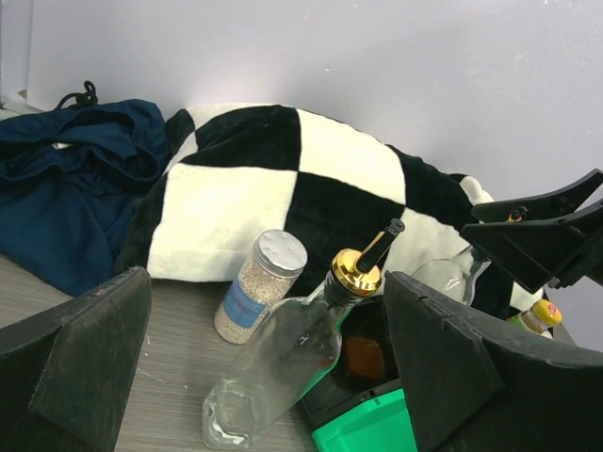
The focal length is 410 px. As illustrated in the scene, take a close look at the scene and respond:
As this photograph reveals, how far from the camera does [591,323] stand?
884mm

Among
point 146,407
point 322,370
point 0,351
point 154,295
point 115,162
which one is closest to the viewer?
point 0,351

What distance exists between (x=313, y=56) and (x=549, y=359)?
650 mm

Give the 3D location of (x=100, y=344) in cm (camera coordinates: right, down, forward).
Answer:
(-5.2, 3.0, 10.1)

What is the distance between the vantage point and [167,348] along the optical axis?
1.466 feet

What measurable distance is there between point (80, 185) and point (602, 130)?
0.92 meters

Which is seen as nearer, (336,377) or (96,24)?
(336,377)

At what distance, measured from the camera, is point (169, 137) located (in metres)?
0.65

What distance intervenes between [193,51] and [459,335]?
0.64 m

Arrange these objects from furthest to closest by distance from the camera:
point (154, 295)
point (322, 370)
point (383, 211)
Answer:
point (383, 211), point (154, 295), point (322, 370)

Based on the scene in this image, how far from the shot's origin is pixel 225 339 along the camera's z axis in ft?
1.61

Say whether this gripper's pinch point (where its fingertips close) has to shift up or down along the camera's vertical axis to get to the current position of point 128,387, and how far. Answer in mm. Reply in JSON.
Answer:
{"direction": "down", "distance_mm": 32}

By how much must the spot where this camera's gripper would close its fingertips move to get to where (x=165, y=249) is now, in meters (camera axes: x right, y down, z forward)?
(-0.136, 0.007, 0.288)

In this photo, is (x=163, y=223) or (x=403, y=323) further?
(x=163, y=223)

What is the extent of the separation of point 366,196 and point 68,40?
49.8 centimetres

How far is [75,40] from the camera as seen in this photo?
0.58 meters

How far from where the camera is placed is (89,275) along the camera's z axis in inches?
17.65

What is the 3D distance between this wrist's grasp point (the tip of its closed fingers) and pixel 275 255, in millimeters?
267

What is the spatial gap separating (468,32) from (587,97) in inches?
10.73

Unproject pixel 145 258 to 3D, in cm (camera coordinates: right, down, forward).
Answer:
(-16.9, 3.5, 42.9)

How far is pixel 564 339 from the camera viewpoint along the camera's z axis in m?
0.87

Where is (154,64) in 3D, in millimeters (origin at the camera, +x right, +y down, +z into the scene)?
(-231, -254, 624)

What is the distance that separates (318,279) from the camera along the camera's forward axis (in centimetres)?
53.0

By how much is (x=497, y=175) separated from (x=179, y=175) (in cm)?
66.5

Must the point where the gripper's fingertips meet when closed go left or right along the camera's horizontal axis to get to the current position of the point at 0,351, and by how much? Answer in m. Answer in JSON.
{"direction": "left", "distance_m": 0.041}

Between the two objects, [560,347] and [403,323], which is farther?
[403,323]

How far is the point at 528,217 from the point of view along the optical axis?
435mm
